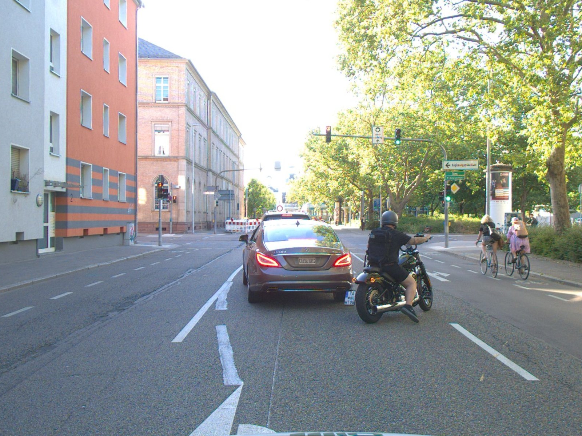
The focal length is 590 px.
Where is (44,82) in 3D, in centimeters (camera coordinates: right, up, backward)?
(-828, 434, -1988)

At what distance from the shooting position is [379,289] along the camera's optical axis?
8571 millimetres

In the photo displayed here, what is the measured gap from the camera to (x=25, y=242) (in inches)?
744

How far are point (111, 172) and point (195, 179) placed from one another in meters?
26.3

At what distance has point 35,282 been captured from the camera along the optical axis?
46.1ft

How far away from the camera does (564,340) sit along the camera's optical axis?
7457 millimetres

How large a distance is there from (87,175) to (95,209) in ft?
4.55

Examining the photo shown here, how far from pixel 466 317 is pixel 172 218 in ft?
135

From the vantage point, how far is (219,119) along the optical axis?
223ft

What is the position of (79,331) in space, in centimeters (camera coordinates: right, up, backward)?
(-290, -150, -816)

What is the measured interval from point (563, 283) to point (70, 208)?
17025 mm

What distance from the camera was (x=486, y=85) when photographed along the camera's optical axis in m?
22.1

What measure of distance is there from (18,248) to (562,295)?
15489mm

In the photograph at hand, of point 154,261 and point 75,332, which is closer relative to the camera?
point 75,332

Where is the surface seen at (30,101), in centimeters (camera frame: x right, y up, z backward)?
(-827, 351, -1882)

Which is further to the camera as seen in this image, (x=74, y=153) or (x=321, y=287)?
(x=74, y=153)

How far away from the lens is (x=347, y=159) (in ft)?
228

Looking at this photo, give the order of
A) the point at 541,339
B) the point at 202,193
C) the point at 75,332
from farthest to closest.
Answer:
the point at 202,193
the point at 75,332
the point at 541,339

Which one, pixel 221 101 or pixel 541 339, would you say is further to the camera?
pixel 221 101

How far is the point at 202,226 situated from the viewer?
188ft

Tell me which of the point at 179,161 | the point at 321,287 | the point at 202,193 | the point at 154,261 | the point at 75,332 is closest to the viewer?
the point at 75,332

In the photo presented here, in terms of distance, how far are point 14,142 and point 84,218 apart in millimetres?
6307

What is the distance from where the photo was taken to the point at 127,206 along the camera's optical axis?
29804mm
